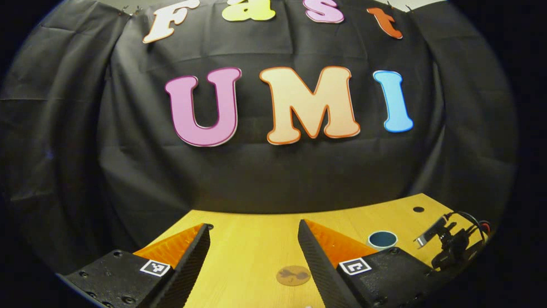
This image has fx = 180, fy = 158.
what depth is the spot at pixel <244, 277> at
332 mm
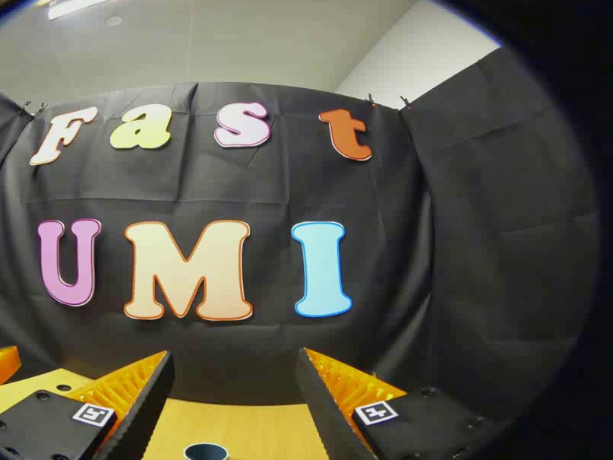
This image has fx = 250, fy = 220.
what depth is the spot at pixel <279, 92> at
847 mm
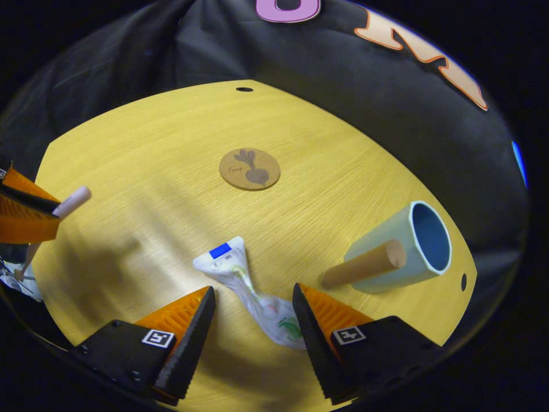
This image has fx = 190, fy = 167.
what depth is the spot at pixel <230, 270> at
134 mm
